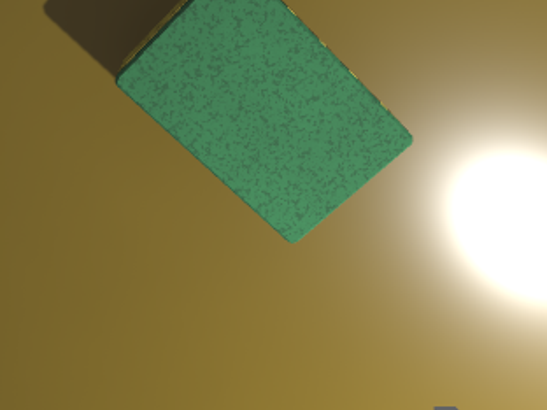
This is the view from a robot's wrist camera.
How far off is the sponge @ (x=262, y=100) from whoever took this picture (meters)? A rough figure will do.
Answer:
0.22 metres.
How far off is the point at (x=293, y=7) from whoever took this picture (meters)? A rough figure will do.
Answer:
0.23 metres.
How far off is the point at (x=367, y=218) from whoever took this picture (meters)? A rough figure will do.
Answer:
0.27 metres.
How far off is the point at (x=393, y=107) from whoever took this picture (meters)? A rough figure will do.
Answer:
0.25 metres.
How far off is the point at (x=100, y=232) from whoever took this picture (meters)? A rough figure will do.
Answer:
0.26 metres.
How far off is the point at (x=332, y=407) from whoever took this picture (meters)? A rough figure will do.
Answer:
0.31 metres.
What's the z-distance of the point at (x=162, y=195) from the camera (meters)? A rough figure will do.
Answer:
Roughly 0.26 metres.
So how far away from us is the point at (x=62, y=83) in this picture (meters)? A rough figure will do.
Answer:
0.24 metres.
